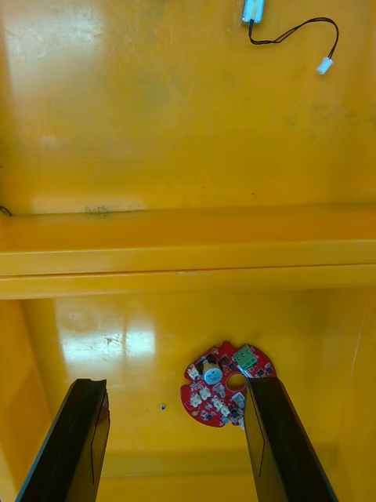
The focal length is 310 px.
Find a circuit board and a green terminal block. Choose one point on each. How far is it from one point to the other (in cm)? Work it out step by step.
Circuit board: at (209, 393), depth: about 27.7 cm
Green terminal block: at (246, 358), depth: about 27.0 cm
Offset in the image plane: about 4.7 cm
Depth offset = 27.7 - 27.0 = 0.7 cm
Total distance = sqrt(offset in the image plane^2 + depth offset^2) = sqrt(4.7^2 + 0.7^2) = 4.8 cm
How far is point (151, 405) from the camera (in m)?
0.305
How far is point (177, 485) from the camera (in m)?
0.335
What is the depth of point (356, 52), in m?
0.198
